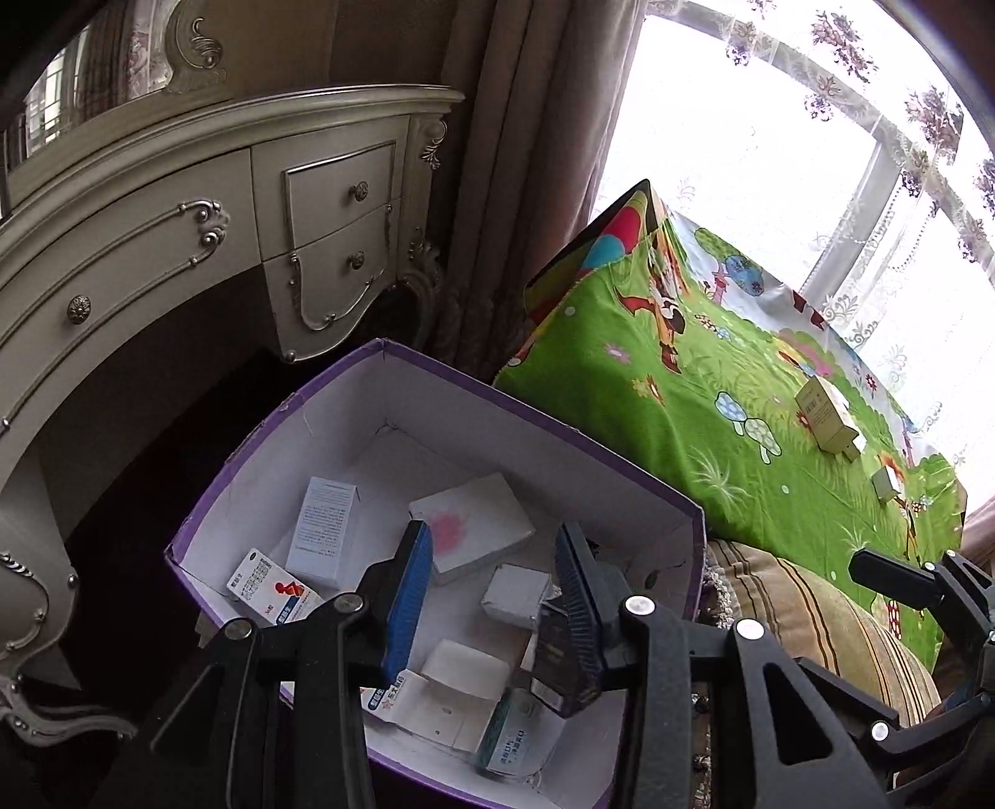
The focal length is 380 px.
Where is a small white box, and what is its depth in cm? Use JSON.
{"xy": [478, 521], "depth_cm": 30.7}
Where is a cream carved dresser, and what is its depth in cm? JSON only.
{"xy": [302, 189], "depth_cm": 34.1}
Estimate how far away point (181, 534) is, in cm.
17.0
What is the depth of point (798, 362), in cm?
50.9
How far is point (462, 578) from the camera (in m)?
0.30
